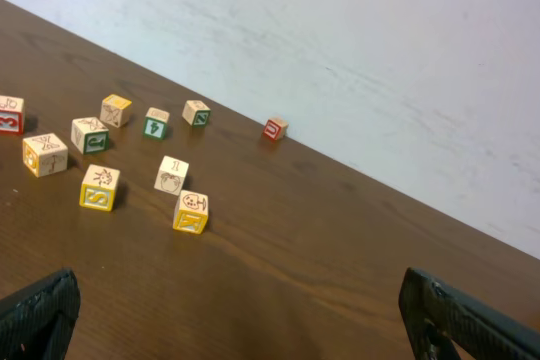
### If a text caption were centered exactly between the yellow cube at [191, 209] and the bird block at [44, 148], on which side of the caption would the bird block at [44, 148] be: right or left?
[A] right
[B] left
B

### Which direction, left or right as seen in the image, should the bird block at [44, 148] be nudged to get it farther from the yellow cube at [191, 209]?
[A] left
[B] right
A

